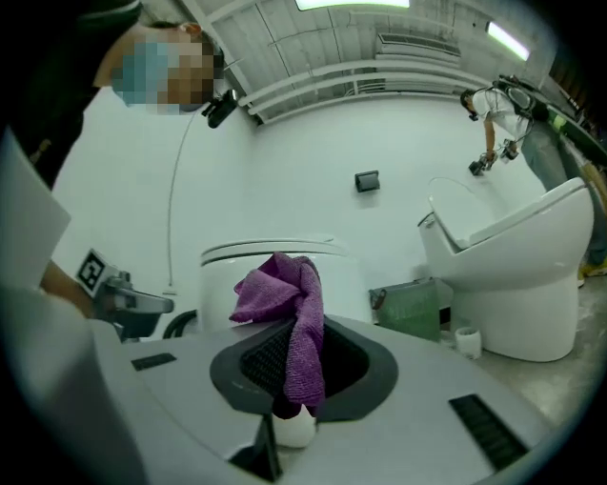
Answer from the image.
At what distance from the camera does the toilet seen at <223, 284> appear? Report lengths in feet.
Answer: around 0.6 feet
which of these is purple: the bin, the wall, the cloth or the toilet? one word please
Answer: cloth
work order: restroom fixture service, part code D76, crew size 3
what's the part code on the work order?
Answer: D76
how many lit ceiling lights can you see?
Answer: two
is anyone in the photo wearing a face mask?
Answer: yes, a blue one
